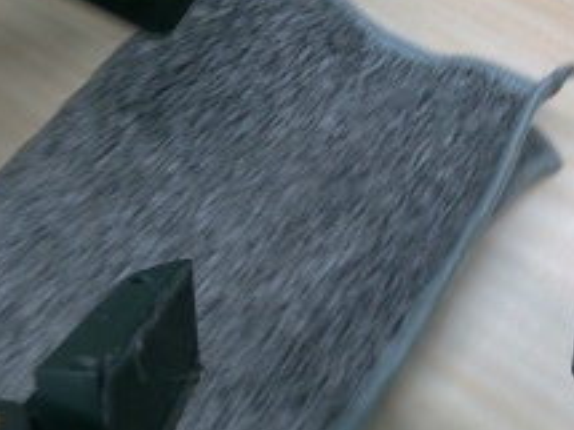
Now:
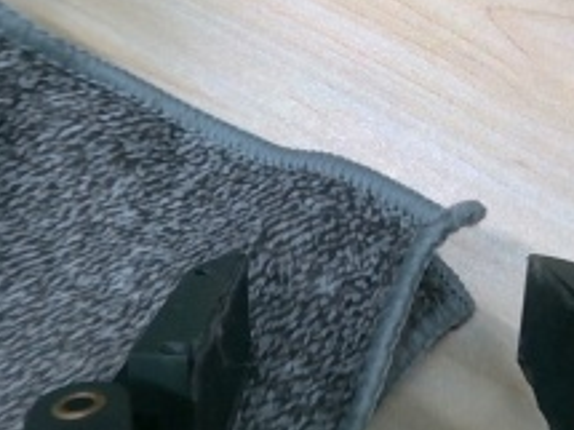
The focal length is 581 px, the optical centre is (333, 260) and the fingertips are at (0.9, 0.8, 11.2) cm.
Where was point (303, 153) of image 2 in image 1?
[447, 57]
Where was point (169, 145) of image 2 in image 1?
[356, 48]
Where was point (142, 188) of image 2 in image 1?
[338, 69]
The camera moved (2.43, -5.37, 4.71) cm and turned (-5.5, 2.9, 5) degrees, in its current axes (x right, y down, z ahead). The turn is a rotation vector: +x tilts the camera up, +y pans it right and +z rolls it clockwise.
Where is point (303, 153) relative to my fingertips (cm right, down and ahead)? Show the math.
In image 1: (447, 57)
Lens distortion: small
With the camera's turn undone = (447, 57) rotated by (5.5, -2.9, -5) degrees = (400, -14)
Parallax in y = -14 − 153 = -167 px
Pixels from centre = -14 − 260 = -274 px
Depth = (focal length × move down − pixels from centre × move ahead) ÷ parallax = (581 × (-5.37) − (-274) × 4.71) ÷ (-167) = (-3119.97 − (-1290.54)) ÷ (-167) = -1829.43 ÷ (-167) = 11.0 cm
Right of the camera = (x − centre x) × depth ÷ focal length = (303 − 333) × 11.0 ÷ 581 = -0.6 cm
Down from the camera = (y − centre y) × depth ÷ focal length = (153 − 260) × 11.0 ÷ 581 = -2.0 cm
From the fingertips = (right, down, depth) − fingertips = (-0.6, -2.0, 11.0) − (0.9, 0.8, 11.2) = (-1.5, -2.8, -0.2) cm
If I closed now, would that point be between the fingertips? no
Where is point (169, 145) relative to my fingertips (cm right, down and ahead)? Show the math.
In image 1: (356, 48)
Lens distortion: small
With the camera's turn undone = (356, 48) rotated by (5.5, -2.9, -5) degrees = (305, -18)
Parallax in y = -18 − 145 = -163 px
Pixels from centre = -18 − 260 = -278 px
Depth = (focal length × move down − pixels from centre × move ahead) ÷ parallax = (581 × (-5.37) − (-278) × 4.71) ÷ (-163) = (-3119.97 − (-1309.38)) ÷ (-163) = -1810.59 ÷ (-163) = 11.1 cm
Right of the camera = (x − centre x) × depth ÷ focal length = (169 − 333) × 11.1 ÷ 581 = -3.1 cm
Down from the camera = (y − centre y) × depth ÷ focal length = (145 − 260) × 11.1 ÷ 581 = -2.2 cm
From the fingertips = (right, down, depth) − fingertips = (-3.1, -2.2, 11.1) − (0.9, 0.8, 11.2) = (-4.0, -3.0, -0.1) cm
If I closed now, would that point be between the fingertips? no
